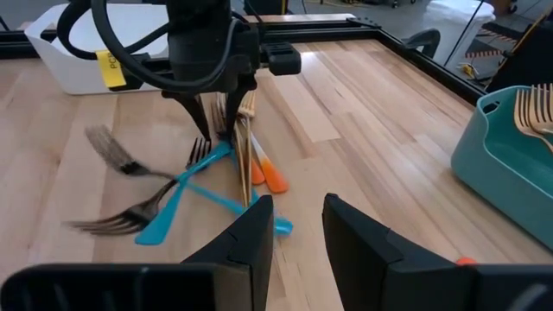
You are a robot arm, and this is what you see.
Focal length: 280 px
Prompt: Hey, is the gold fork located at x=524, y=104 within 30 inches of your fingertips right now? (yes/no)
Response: Yes.

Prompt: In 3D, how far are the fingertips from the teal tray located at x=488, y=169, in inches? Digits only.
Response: 10.0

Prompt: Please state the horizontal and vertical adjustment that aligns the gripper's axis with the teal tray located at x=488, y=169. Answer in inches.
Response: right: 7.7 / down: 2.0

